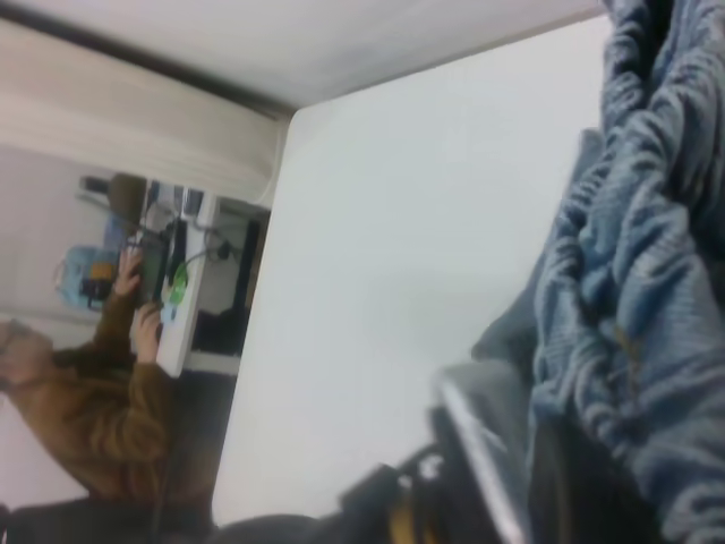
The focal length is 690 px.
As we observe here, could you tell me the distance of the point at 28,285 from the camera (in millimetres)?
2861

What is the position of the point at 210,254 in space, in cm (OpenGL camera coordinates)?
(-41.9, 6.9, -197.2)

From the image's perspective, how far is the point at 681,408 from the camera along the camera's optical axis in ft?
0.357

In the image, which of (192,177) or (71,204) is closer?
(192,177)

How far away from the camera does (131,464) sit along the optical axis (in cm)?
205.1

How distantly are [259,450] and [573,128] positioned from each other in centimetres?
57.5

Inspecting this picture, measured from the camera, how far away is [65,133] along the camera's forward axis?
0.966m

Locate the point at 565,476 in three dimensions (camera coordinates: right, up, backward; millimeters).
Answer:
(31, -29, -101)

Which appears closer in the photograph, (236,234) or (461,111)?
(461,111)

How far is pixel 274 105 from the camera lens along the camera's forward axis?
110.8 cm

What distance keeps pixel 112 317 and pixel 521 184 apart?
2.296m

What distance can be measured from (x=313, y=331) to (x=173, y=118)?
1.425 feet

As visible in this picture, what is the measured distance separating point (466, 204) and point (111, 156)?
661 mm

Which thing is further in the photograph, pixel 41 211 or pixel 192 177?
pixel 41 211

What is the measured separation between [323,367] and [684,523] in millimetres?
649

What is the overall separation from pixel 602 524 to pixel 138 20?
0.902 m

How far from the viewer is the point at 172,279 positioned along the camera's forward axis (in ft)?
7.128

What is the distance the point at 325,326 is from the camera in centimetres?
76.3

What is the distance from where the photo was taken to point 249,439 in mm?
906

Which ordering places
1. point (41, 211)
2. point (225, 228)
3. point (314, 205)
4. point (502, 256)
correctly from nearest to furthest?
point (502, 256)
point (314, 205)
point (225, 228)
point (41, 211)

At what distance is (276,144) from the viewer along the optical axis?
1107 millimetres

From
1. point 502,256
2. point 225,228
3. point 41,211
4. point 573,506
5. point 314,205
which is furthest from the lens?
point 41,211

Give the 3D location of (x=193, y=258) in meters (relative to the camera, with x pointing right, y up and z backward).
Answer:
(-0.477, 0.057, -2.015)
